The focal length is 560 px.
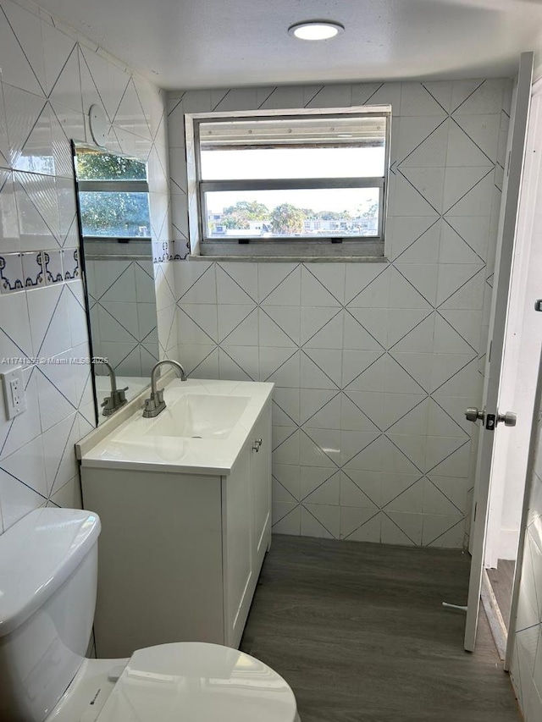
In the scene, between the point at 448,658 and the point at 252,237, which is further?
the point at 252,237

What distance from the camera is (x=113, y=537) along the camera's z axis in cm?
189

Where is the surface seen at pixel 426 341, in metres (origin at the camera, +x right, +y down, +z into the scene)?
(0.72, -0.09, 2.60)

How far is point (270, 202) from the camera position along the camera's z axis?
2.72 m

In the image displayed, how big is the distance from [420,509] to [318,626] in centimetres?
83

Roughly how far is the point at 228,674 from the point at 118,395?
110 cm

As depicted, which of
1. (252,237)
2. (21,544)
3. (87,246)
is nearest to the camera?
(21,544)

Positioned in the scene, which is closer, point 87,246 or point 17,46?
point 17,46

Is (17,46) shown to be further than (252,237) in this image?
No

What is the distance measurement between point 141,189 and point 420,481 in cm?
187

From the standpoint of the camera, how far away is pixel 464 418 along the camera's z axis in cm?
264

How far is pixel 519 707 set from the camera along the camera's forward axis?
6.17 feet

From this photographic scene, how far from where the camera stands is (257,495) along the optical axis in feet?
7.78

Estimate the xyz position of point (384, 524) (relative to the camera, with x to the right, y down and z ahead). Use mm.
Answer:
(576, 826, 2830)

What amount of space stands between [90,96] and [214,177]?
0.95 meters

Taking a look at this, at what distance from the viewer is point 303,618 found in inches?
91.0

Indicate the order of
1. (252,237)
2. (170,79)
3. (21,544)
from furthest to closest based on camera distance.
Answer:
(252,237), (170,79), (21,544)

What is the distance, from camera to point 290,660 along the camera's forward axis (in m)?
2.09

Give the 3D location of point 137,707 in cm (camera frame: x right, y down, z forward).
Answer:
(-32, 82, 133)

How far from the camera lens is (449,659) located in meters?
2.10

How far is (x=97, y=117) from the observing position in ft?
6.25

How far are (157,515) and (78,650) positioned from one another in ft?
1.51

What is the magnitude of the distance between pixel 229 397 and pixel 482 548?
1.17 m
